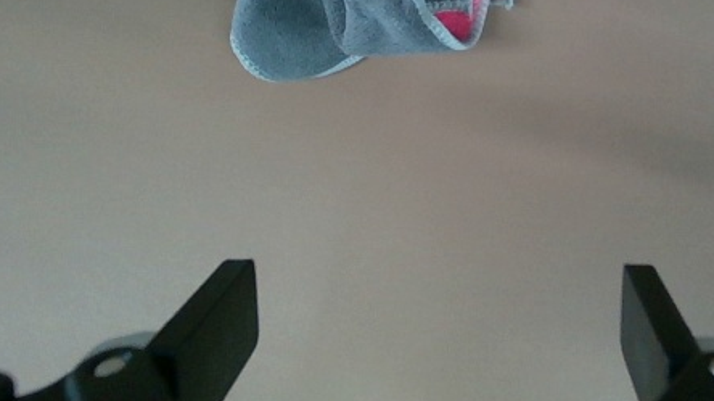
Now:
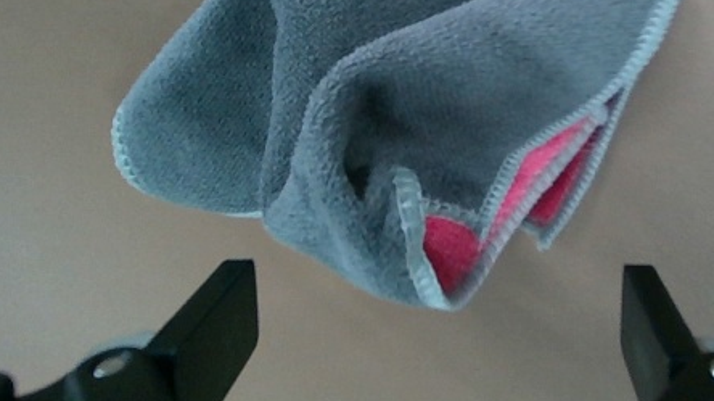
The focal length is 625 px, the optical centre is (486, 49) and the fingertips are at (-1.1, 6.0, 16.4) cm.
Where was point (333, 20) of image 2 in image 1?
out of view
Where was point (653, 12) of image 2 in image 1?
out of view
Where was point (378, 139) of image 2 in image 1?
out of view
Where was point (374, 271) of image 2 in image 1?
[407, 26]
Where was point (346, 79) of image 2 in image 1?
out of view
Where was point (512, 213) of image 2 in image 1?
out of view
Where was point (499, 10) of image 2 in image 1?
out of view
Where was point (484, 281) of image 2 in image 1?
[481, 35]
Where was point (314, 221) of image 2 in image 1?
[368, 22]
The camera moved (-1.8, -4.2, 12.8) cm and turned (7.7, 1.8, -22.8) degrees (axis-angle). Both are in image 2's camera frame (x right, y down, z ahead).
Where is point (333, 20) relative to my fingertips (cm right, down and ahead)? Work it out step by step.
Match in image 1: out of view, so can't triangulate
Depth ≈ 20.0 cm
Right of the camera = (x - centre x) * depth / focal length = (333 - 486) * 20.0 / 625 = -4.9 cm
Down from the camera = (y - centre y) * depth / focal length = (20 - 49) * 20.0 / 625 = -0.9 cm
From the fingertips = (right, down, depth) - fingertips = (-4.9, -0.9, 20.0) - (-1.1, 6.0, 16.4) = (-3.8, -6.9, 3.6) cm
Would closing now pinch that exact spot? no
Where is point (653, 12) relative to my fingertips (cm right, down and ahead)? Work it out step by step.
Match in image 1: out of view, so can't triangulate
Depth ≈ 17.4 cm
Right of the camera = (x - centre x) * depth / focal length = (653 - 486) * 17.4 / 625 = 4.6 cm
Down from the camera = (y - centre y) * depth / focal length = (12 - 49) * 17.4 / 625 = -1.0 cm
From the fingertips = (right, down, depth) - fingertips = (4.6, -1.0, 17.4) - (-1.1, 6.0, 16.4) = (5.7, -7.0, 1.0) cm
Would closing now pinch that exact spot? no
